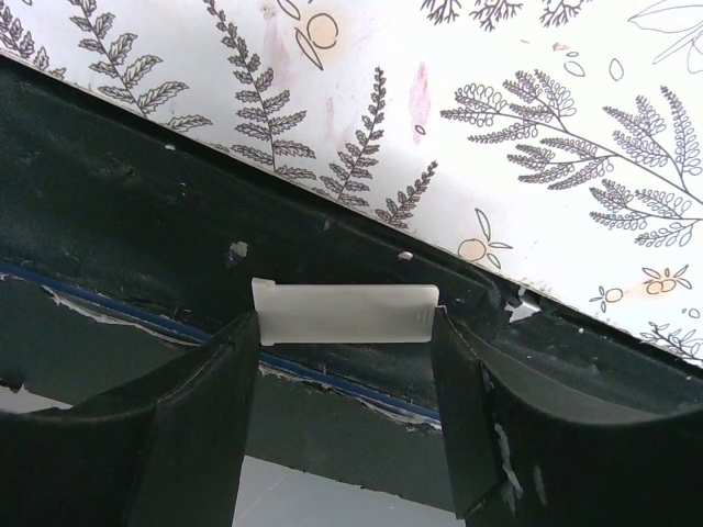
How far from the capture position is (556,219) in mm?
126

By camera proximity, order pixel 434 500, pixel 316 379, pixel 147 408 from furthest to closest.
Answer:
pixel 434 500 > pixel 316 379 > pixel 147 408

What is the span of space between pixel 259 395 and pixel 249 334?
0.144 feet

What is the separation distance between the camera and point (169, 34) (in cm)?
10.0

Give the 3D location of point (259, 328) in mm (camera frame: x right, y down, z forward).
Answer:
(-31, 20, 144)

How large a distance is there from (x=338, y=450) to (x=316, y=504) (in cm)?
4.6

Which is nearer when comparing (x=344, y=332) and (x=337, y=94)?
(x=337, y=94)

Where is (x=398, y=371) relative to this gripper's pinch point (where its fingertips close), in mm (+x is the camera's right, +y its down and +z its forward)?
(19, 20, 13)

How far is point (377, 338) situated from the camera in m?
0.149

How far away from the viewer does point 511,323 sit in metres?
0.150

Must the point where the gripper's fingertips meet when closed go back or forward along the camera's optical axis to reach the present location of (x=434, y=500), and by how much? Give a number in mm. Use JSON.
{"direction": "forward", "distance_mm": 54}

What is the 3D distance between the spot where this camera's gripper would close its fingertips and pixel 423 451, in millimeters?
75

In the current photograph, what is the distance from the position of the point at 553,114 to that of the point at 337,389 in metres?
0.115

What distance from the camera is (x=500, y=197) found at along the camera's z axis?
122mm

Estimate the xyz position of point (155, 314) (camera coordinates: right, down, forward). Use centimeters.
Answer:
(-6.8, 1.6, 14.8)

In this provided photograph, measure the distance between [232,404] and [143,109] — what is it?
0.260 feet

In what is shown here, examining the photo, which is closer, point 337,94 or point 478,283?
point 337,94

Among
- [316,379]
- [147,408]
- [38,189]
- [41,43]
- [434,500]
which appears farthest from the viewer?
[434,500]

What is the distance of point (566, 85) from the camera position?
0.106m

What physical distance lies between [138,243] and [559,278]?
13.3 cm

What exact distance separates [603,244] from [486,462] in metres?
0.079

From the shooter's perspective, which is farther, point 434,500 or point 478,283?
point 434,500

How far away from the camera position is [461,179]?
0.119m

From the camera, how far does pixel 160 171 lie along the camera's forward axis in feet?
0.398

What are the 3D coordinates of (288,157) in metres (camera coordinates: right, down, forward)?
(-0.017, -0.030, 0.116)

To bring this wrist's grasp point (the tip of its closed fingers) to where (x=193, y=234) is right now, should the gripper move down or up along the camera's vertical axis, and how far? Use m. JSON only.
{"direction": "up", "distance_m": 0.030}

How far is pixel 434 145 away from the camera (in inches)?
4.50
